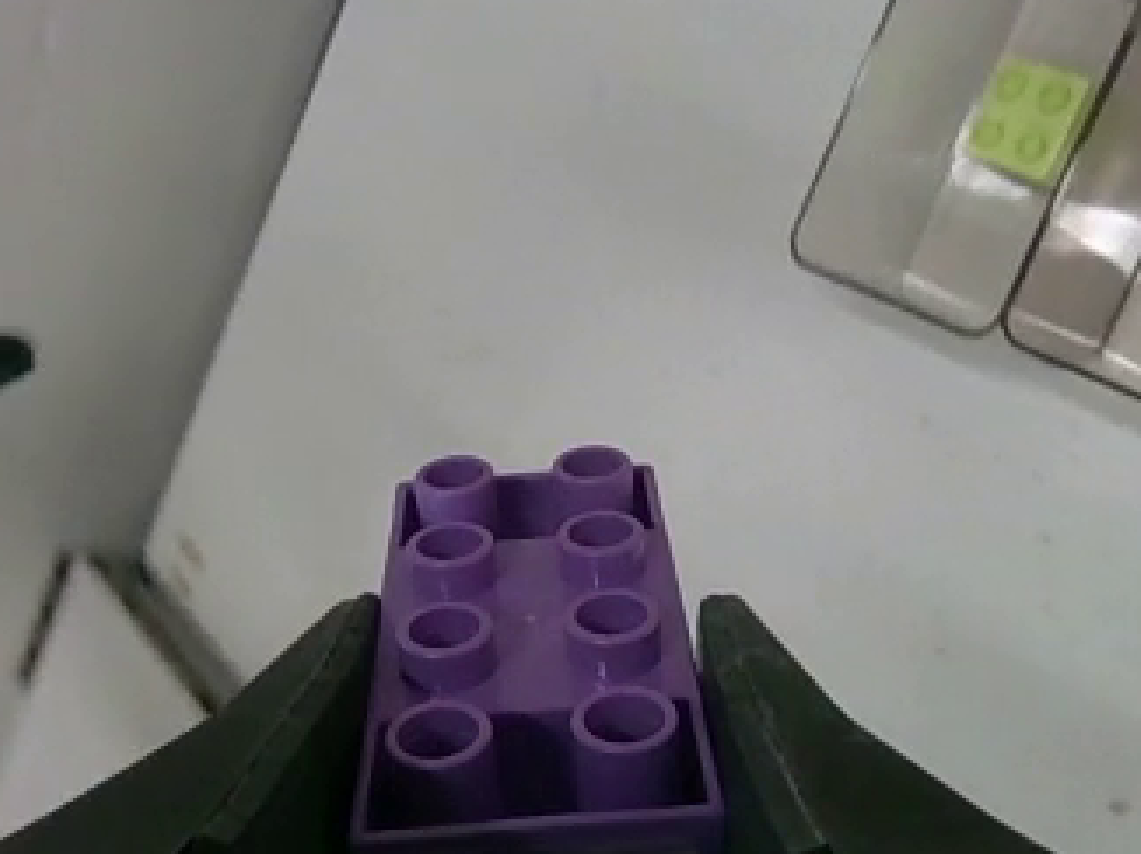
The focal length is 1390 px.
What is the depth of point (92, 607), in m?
0.815
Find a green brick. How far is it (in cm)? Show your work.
Position in the image: (1030, 113)
Edge pixels: (1008, 170), (1048, 69)
Span in pixels = √((1048 - 1008)² + (170 - 69)²) = 109 px
Real span ≈ 3.2 cm
Depth = focal length · real span / span in pixels = 1390 · 3.2 / 109 = 40.8 cm
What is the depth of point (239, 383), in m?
0.739
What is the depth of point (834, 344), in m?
0.477
